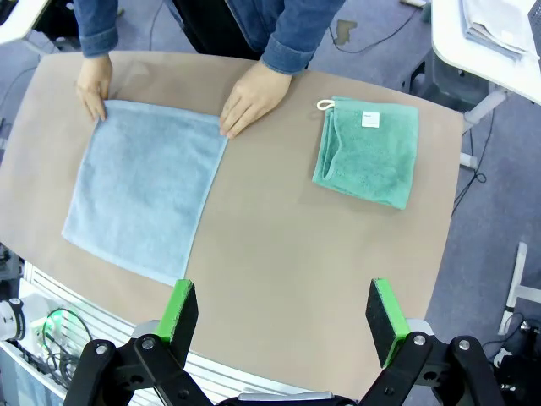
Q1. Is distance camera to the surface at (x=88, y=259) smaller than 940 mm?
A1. Yep

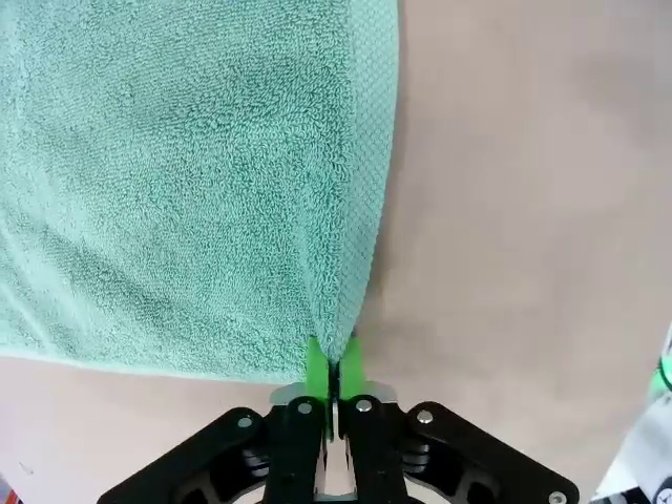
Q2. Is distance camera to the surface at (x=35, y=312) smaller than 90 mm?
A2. Nope

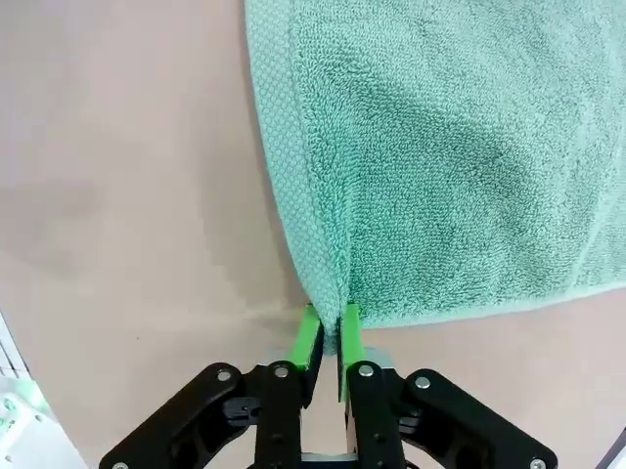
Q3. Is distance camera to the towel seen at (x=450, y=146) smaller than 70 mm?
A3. Nope

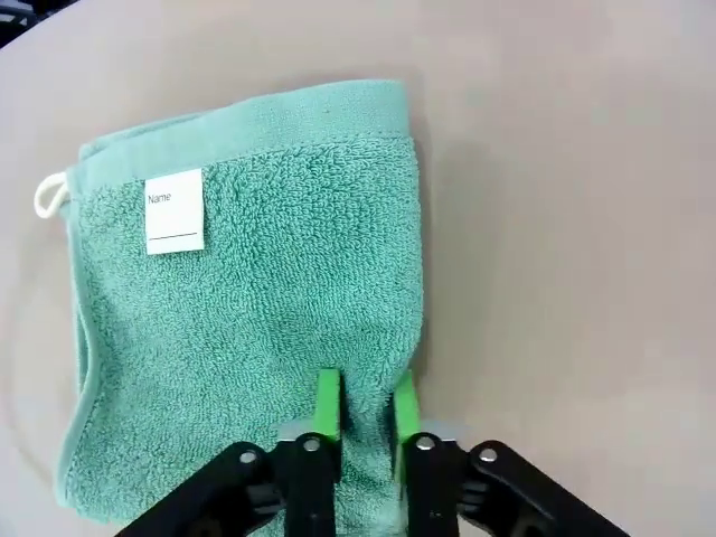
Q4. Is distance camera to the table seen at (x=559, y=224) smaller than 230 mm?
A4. Yep

